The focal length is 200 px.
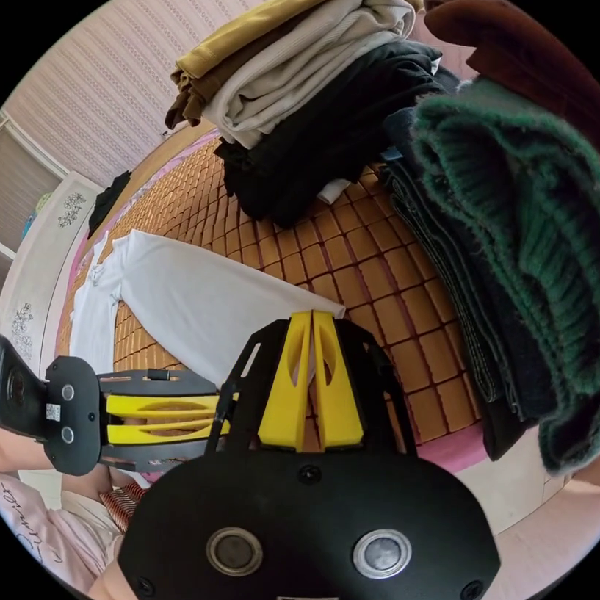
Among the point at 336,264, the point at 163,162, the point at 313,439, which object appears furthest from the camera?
the point at 163,162

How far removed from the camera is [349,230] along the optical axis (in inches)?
6.90

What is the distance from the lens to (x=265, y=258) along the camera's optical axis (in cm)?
20.0

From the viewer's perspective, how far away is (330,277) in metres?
0.165

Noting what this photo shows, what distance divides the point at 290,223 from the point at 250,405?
16.3cm

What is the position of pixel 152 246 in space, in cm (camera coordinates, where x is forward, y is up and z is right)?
(31.2, 9.9, -26.6)

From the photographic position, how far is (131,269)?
0.320 metres

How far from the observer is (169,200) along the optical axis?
1.262ft

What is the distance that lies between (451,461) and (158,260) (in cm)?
41.6

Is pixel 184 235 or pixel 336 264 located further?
pixel 184 235

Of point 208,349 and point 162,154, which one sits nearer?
point 208,349

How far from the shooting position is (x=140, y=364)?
0.718ft

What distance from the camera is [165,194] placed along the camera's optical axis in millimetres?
415

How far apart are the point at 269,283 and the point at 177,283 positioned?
0.140 meters

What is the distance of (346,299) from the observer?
15.3 centimetres

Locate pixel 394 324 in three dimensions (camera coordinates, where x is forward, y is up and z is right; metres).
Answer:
(0.132, -0.016, 0.066)

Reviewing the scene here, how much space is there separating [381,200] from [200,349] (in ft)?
0.740

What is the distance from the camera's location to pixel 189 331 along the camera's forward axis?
0.653 ft

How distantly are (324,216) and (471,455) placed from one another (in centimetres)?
23.2

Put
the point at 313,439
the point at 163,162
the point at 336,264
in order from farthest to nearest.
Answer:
1. the point at 163,162
2. the point at 336,264
3. the point at 313,439

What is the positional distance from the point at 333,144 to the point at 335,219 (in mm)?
69

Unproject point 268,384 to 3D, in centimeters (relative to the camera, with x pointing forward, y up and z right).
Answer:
(7.3, -3.2, -1.2)
